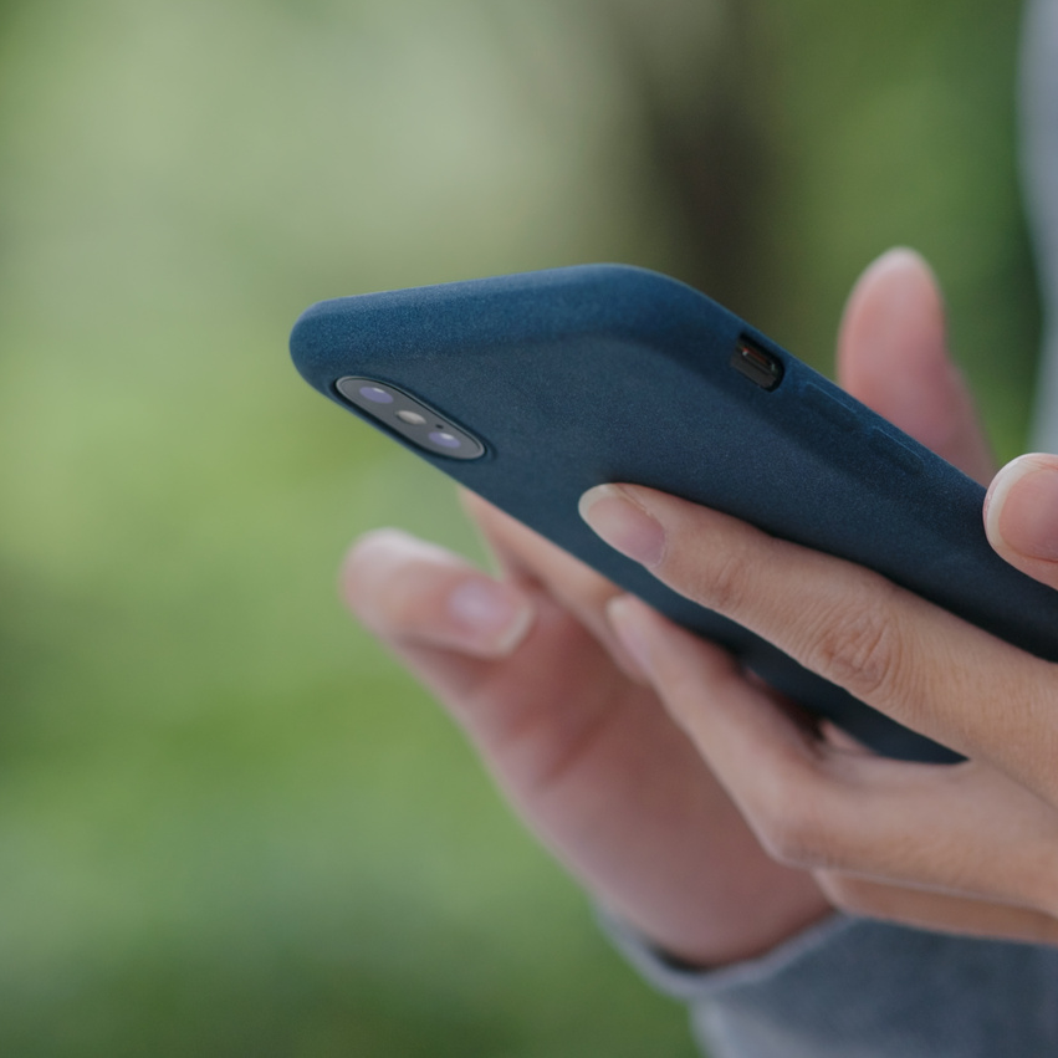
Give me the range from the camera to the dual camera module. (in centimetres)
26.0 cm
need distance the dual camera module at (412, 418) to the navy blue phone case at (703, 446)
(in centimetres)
5.4 cm
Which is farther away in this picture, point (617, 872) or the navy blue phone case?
point (617, 872)
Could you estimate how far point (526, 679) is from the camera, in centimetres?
38.5 cm
